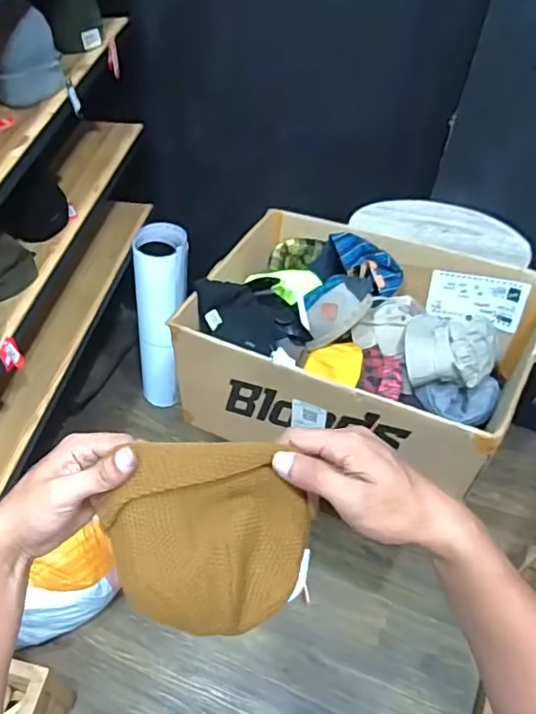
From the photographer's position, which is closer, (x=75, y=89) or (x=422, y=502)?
(x=422, y=502)

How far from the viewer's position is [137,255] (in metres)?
1.65

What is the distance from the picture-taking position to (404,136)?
150.9 centimetres

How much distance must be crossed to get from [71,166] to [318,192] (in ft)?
2.20

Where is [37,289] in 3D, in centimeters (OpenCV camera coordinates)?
(-49.3, -13.2, 116.3)

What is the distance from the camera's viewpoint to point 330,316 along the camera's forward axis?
4.305ft

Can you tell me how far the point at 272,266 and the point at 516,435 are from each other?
1.06 meters

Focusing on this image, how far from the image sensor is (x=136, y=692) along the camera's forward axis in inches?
51.43

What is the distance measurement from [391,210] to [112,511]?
4.047ft

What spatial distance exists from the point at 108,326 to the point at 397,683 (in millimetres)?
1631

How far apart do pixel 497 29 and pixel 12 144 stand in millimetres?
921

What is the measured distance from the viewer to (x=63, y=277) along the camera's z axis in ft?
5.07

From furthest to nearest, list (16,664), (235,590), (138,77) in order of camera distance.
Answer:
1. (138,77)
2. (16,664)
3. (235,590)

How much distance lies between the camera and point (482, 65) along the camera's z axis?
1295 mm

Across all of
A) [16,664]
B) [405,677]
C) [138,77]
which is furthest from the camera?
[138,77]

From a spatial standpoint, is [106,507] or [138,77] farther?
[138,77]

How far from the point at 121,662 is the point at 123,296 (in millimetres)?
1396

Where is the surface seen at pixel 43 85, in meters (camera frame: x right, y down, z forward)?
(-0.465, -0.524, 1.210)

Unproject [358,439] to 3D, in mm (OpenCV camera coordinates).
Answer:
(62, 63, 400)

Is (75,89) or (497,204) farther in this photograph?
(497,204)

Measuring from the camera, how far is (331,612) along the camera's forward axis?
58.94 inches

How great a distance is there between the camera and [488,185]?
1.41m

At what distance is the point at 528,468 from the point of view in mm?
1958
